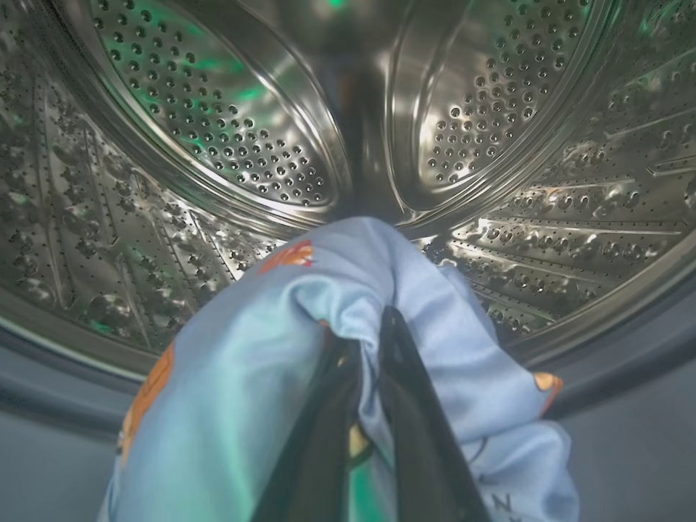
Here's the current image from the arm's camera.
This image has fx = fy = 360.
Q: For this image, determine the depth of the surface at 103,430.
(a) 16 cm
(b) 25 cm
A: (a)
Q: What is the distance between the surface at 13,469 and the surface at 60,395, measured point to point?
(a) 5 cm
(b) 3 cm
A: (b)
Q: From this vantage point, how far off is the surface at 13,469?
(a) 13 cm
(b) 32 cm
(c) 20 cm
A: (a)
